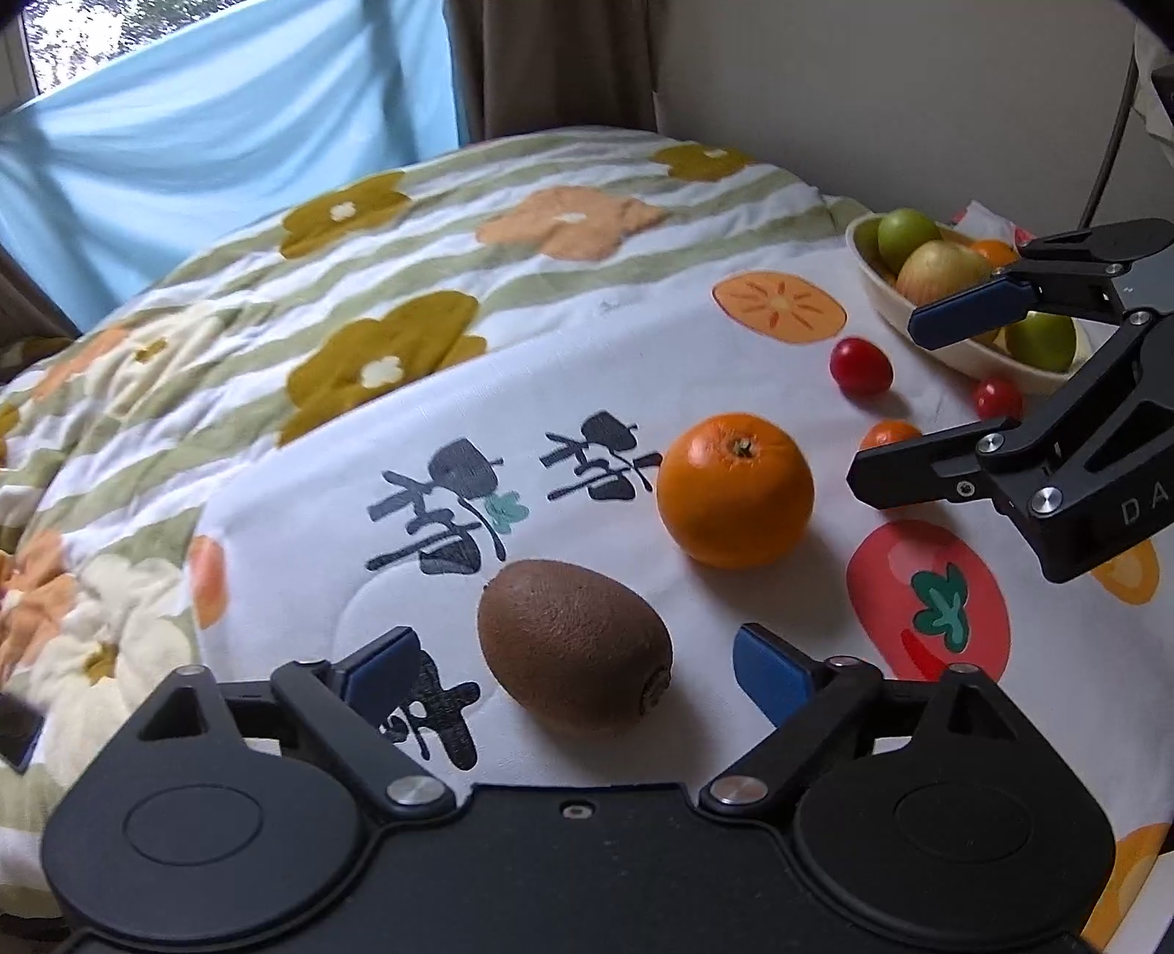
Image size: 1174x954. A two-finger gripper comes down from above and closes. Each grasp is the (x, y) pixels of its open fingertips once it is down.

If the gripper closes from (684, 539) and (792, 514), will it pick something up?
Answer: No

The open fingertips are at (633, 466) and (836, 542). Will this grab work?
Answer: Yes

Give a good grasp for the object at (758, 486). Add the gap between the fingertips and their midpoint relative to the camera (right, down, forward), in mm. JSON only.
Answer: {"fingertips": [[632, 481], [830, 541]], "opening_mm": 80, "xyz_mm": [58, 0, 201]}

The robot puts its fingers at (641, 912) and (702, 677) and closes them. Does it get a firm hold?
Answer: No

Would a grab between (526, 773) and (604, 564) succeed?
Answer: Yes

